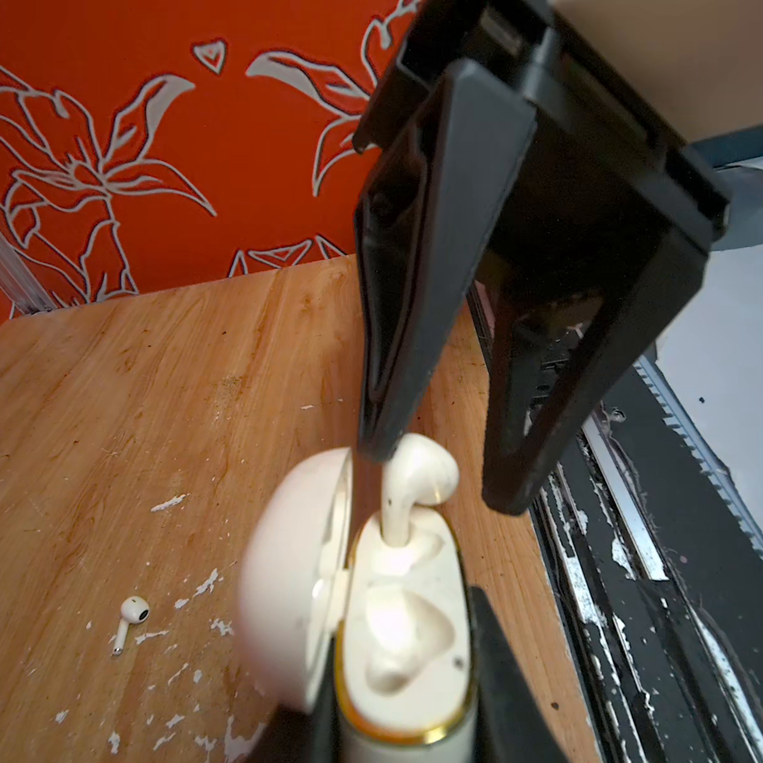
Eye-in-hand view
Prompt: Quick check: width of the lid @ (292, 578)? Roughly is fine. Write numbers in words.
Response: Two centimetres

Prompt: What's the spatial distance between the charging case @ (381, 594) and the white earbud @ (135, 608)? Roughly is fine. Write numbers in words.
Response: Thirty-one centimetres

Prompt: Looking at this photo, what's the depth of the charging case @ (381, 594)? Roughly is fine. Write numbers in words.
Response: Seven centimetres

